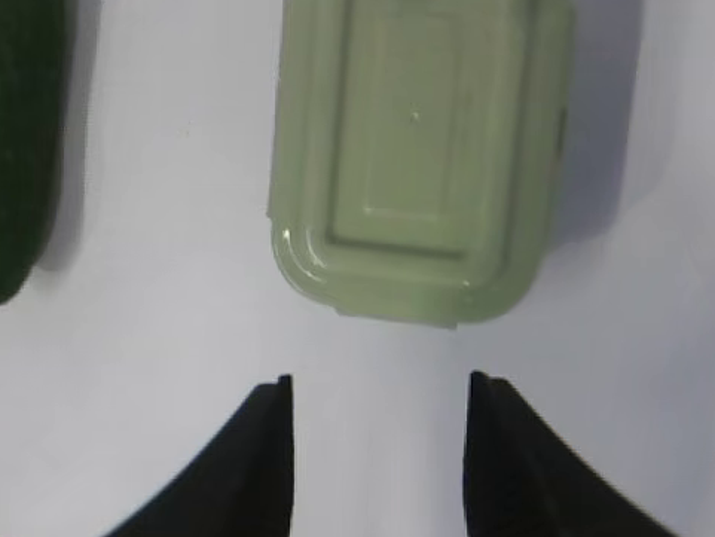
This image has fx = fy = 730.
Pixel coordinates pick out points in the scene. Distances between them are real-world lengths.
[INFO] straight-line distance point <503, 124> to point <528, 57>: 0.9 inches
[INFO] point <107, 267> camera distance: 14.0 inches
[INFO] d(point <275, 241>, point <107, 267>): 4.8 inches
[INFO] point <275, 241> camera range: 10.8 inches
